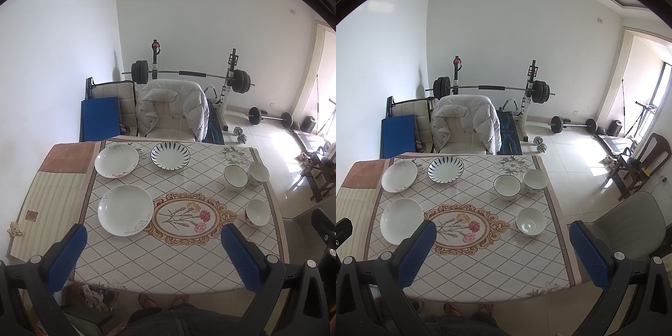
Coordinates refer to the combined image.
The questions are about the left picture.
[request] How far away from the viewer does the white jacket at pixel <174, 110> sit?
[reply] 121.9 cm
[request] Quick one: depth of the patterned table at pixel <174, 261>?
[reply] 46.6 cm
[request] Which is the more distant of the barbell rack at pixel <225, 95> and the flowered bowl at pixel <257, 216>?
[reply] the barbell rack
[request] I want to know how far the blue-striped plate at pixel <170, 156> is from the camera.
[reply] 75.5 cm
[request] How far off is the white flowered plate at pixel <116, 160> from whoever took this picture?
[reply] 73.0 cm
[request] closer one? pixel <81, 131> / pixel <145, 74>
[reply] pixel <81, 131>
[request] camera to the dark-rimmed bowl at pixel <235, 177> distance pls
[reply] 64.9 cm
[request] please estimate depth for the large white plate at pixel <125, 209>
[reply] 57.7 cm
